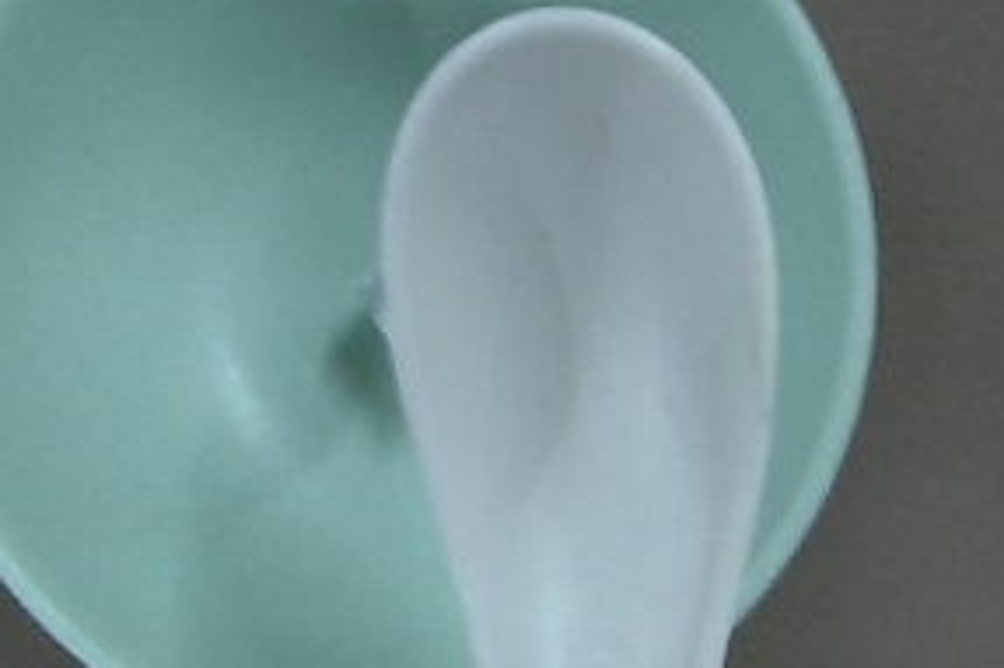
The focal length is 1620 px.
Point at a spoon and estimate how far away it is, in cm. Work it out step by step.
Location: (575, 197)
Opposite edges: (428, 479), (760, 479)
Apparent span = 760 - 428 = 332 px
Physical span ≈ 3.4 cm
Depth = focal length × physical span / apparent span = 1620 × 3.4 / 332 = 16.6 cm
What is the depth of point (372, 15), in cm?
26.1
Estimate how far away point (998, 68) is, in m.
0.26
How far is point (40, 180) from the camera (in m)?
0.25
